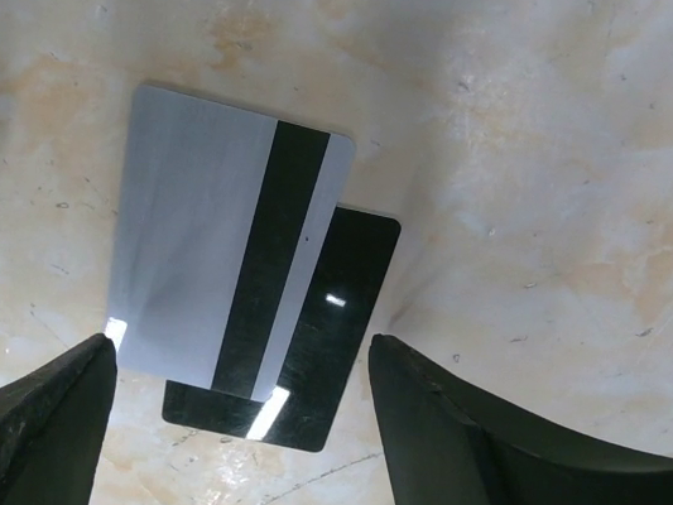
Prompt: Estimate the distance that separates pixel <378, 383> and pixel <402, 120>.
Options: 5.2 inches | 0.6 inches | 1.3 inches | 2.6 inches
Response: 2.6 inches

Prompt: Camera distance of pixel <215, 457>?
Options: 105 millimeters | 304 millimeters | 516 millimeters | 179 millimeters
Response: 179 millimeters

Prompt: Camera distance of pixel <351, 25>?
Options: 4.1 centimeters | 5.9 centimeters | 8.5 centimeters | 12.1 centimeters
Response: 12.1 centimeters

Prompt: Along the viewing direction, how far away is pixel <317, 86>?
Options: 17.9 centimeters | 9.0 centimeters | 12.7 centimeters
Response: 12.7 centimeters

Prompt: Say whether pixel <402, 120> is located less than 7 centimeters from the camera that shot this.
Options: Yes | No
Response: No

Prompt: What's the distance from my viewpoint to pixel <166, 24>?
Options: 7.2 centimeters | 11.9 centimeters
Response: 11.9 centimeters

